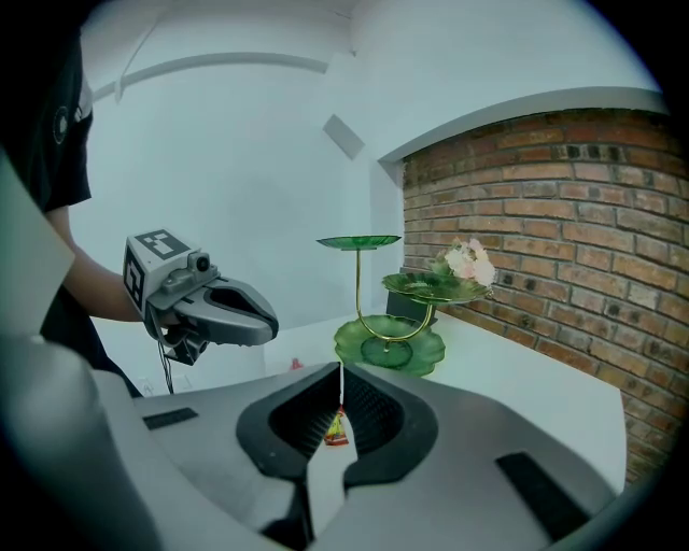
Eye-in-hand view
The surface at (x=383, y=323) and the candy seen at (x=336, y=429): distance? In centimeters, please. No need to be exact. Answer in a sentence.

distance from the surface at (x=383, y=323) to the candy seen at (x=336, y=429) is roughly 31 centimeters

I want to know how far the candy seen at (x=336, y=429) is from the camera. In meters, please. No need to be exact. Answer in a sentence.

In camera coordinates, the candy seen at (x=336, y=429) has a depth of 0.18 meters.

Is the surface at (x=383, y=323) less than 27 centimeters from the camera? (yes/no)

No.

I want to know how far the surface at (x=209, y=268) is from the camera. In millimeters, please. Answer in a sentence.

The depth of the surface at (x=209, y=268) is 164 millimeters.

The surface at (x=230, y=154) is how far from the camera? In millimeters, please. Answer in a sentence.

The camera sees the surface at (x=230, y=154) at a depth of 529 millimeters.

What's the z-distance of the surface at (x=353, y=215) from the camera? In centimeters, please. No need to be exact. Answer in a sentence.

The surface at (x=353, y=215) sits 80 centimeters from the camera.

